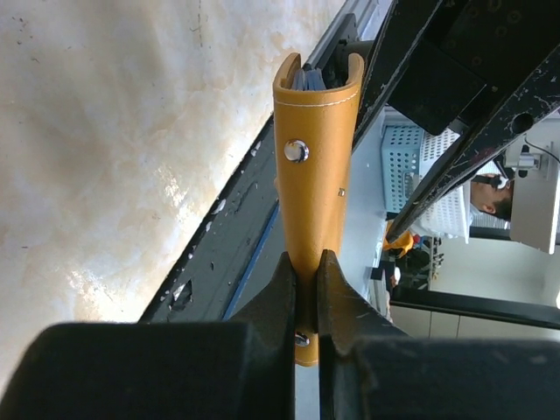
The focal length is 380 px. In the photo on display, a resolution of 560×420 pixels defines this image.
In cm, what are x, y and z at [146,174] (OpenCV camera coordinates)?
(-6.6, -1.8, 19.3)

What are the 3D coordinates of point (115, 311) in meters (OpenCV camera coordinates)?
(-0.076, 0.047, 0.182)

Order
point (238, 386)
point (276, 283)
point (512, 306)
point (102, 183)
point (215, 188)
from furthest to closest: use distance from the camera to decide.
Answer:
1. point (512, 306)
2. point (215, 188)
3. point (102, 183)
4. point (276, 283)
5. point (238, 386)

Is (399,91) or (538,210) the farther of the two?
(538,210)

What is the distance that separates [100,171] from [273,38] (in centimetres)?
20.0

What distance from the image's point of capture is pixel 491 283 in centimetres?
451.8

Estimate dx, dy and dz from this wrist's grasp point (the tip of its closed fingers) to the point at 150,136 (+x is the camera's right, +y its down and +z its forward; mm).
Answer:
(-76, -56, 44)

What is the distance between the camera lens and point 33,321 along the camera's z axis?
14.6 cm

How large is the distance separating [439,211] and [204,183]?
72.4 cm

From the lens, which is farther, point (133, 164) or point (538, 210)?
point (538, 210)

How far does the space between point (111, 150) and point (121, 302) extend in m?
0.07

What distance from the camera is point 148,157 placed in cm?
19.3

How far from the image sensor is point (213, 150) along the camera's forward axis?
244mm

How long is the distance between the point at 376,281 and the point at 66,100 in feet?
2.39

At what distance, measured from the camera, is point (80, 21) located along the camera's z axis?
0.503 feet

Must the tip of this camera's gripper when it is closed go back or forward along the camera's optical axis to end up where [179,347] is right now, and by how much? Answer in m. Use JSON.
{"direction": "back", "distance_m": 0.115}

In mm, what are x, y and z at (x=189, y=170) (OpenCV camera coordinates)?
(-52, -23, 223)

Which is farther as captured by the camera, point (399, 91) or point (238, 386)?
point (399, 91)

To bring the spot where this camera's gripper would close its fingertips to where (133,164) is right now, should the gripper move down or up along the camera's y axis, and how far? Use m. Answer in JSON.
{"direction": "up", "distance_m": 0.041}

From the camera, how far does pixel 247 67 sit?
0.28 m

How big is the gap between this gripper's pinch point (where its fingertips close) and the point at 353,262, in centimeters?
49.3

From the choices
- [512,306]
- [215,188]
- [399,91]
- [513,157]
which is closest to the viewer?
[399,91]

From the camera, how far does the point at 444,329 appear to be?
13.888 feet

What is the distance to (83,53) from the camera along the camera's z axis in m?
0.16

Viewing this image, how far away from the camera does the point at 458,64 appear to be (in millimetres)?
181

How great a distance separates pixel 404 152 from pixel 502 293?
4.51 metres

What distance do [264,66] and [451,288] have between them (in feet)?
16.75
